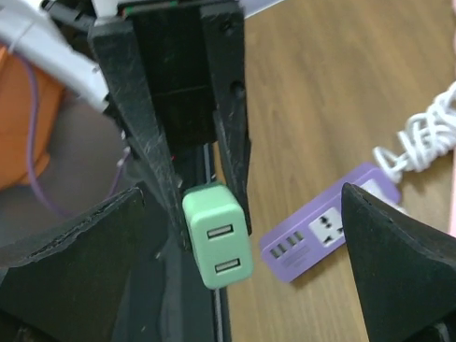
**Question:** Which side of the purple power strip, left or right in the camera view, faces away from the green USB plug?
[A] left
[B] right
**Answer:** B

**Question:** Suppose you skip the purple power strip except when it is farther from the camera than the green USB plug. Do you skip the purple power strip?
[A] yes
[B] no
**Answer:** B

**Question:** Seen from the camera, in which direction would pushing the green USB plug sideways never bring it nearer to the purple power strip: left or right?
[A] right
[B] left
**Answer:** B

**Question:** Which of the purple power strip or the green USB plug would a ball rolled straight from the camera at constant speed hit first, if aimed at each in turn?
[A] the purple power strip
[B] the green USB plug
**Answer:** B

